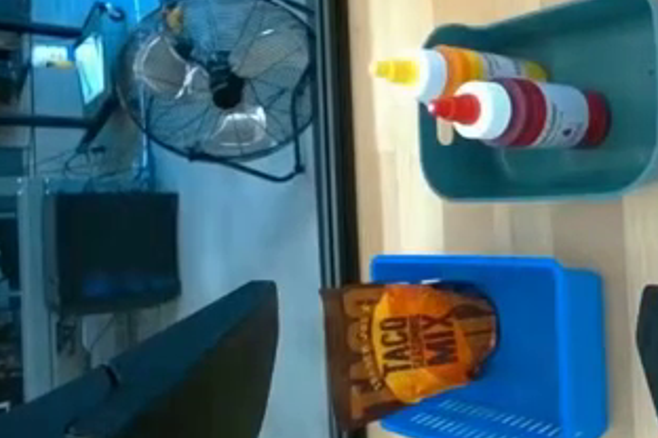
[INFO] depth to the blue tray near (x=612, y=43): 37 centimeters
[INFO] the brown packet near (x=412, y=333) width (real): 7 centimeters
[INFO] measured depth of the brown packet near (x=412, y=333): 41 centimeters
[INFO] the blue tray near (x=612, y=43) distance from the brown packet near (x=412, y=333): 20 centimeters
